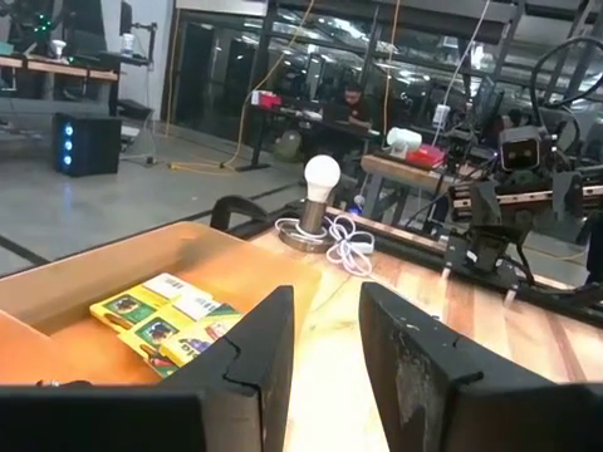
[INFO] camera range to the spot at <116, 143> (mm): 3753
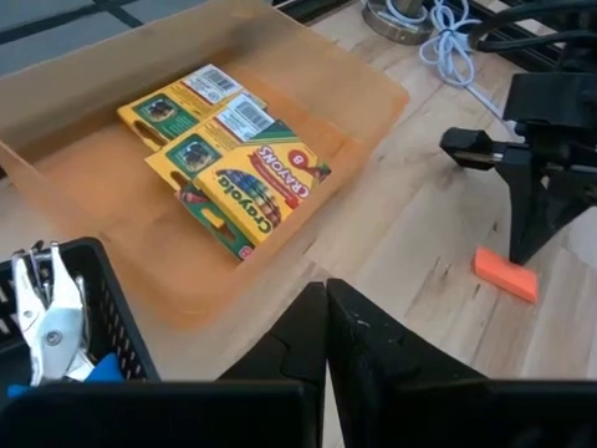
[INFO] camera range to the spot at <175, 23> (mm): 325
